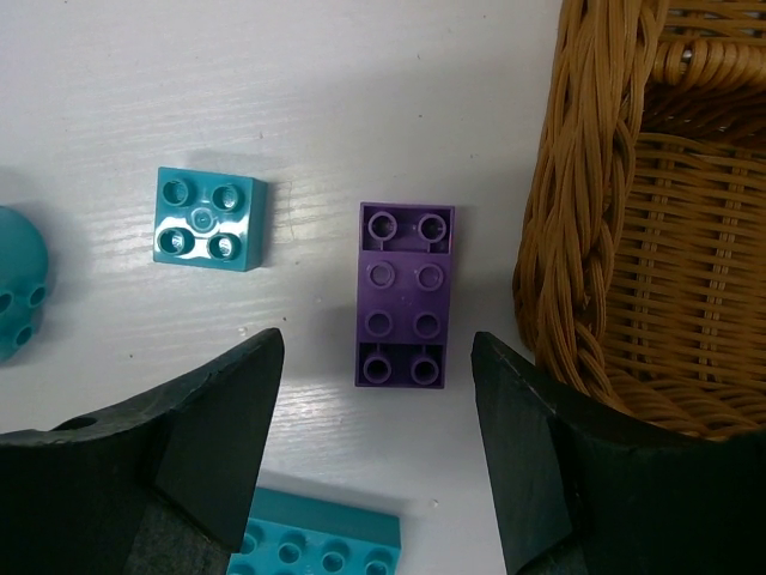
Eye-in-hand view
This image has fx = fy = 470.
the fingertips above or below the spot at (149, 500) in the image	above
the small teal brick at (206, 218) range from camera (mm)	153
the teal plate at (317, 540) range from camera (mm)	169
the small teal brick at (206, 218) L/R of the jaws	left
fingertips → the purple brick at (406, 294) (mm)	20
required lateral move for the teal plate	left
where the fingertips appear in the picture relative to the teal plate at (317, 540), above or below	above
